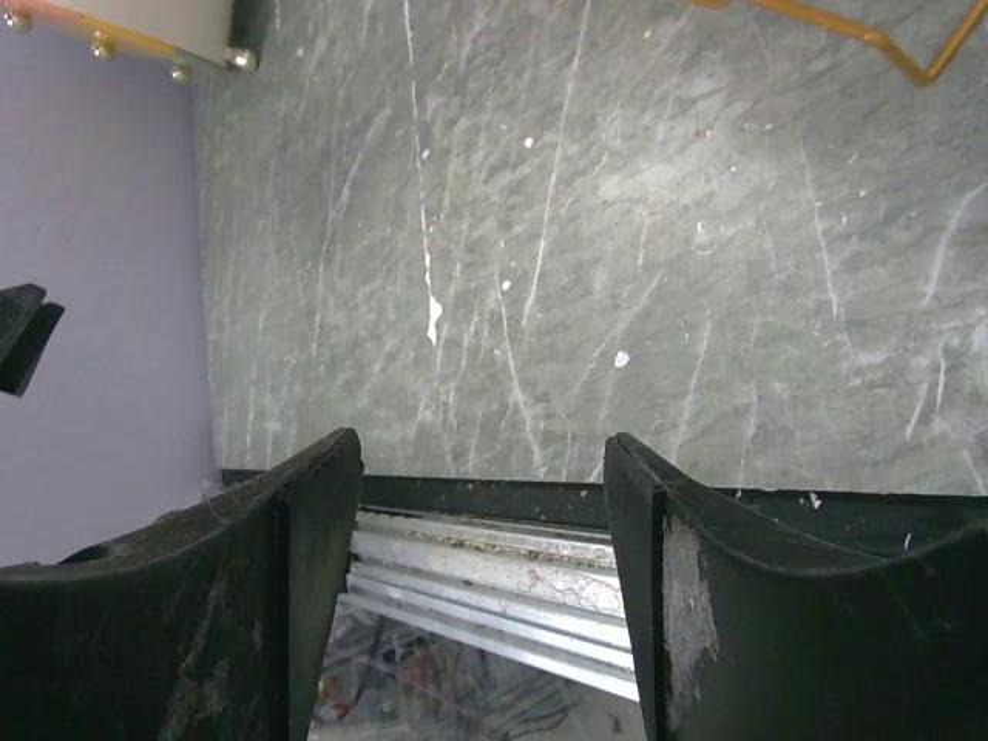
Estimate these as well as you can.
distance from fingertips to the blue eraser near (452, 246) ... Not visible
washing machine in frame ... No
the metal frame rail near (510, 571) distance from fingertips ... 29.9 centimeters
